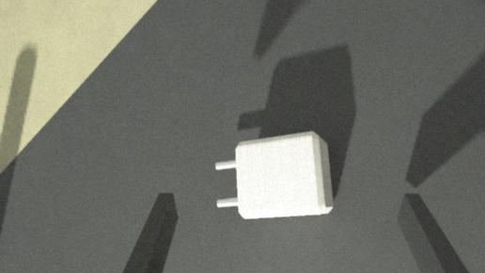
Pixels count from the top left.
### How much reach is still needed along the approach axis to get level with the plug located at [281, 176] (inches)?
0.5

### Must the end effector translate rightward to align with the spot at pixel [132, 57]? True or false?
False

### Under 3 in from my fingertips to the spot at pixel [422, 24]? True or false?
False

### How far is the plug located at [281, 176] laterally from where the fingertips are (inches)? Use signs: + is right.
-0.1

### Approach-axis distance from fingertips to the spot at pixel [132, 57], please. Measure in inches.
4.7

